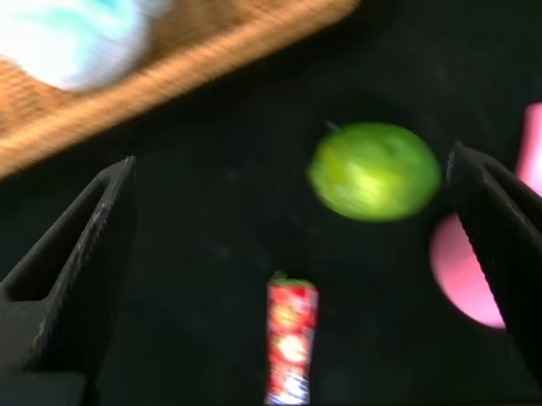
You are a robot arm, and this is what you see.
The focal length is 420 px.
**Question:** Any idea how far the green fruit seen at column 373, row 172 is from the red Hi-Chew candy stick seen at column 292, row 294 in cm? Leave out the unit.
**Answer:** 10.8

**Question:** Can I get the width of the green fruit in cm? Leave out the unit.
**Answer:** 8.5

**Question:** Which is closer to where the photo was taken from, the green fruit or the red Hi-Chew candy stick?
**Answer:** green fruit

